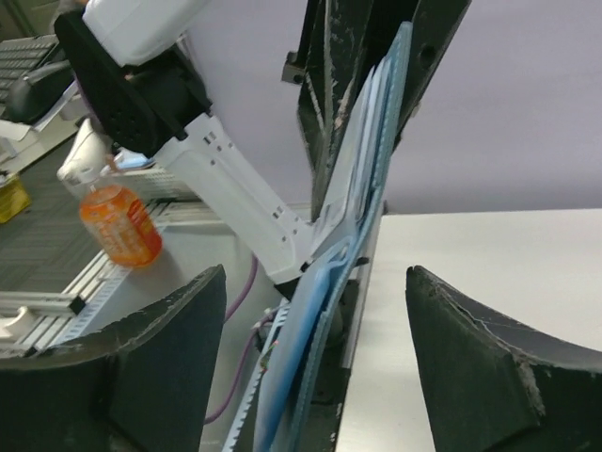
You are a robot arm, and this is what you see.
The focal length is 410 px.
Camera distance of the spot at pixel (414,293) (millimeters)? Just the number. 134
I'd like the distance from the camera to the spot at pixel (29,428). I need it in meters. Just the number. 0.055
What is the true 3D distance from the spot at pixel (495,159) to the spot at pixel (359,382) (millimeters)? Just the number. 426
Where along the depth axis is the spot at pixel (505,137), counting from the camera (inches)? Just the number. 24.9
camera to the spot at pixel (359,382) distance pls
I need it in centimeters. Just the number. 49.6
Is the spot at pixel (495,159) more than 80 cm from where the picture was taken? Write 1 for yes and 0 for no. 0
